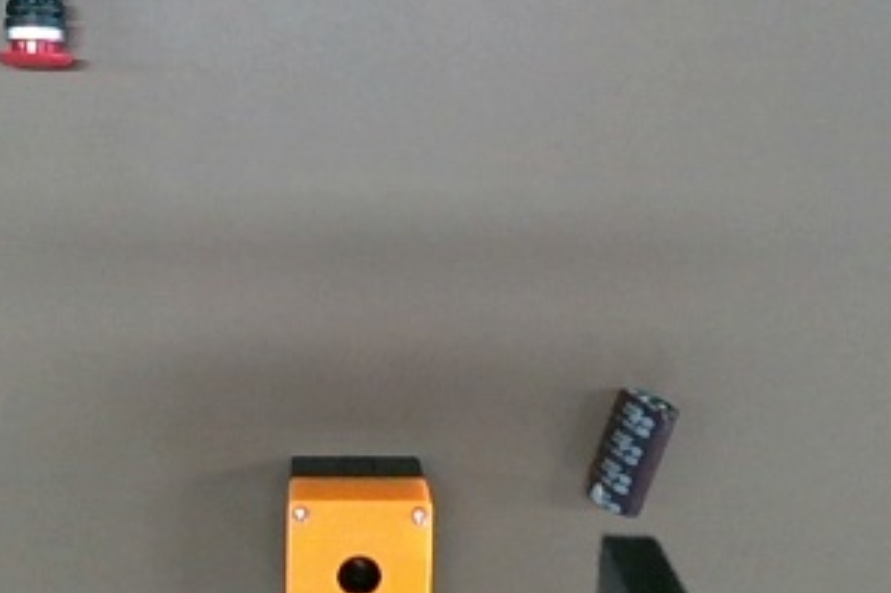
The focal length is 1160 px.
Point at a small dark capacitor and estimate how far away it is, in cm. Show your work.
Position in the image: (642, 424)
Edge pixels: (607, 507), (652, 394)
Apparent size = sqrt((652 - 607)**2 + (507 - 394)**2) = 122 px
Actual size ~ 6.5 cm
Depth = focal length * actual size / apparent size = 1160 * 6.5 / 122 = 61.8 cm
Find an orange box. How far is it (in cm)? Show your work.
Position in the image: (356, 511)
Edge pixels: (286, 554), (429, 557)
Apparent size = sqrt((429 - 286)**2 + (557 - 554)**2) = 143 px
Actual size ~ 7.1 cm
Depth = focal length * actual size / apparent size = 1160 * 7.1 / 143 = 57.6 cm
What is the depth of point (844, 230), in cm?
62.5
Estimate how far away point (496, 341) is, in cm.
62.5
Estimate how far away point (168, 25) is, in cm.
60.4
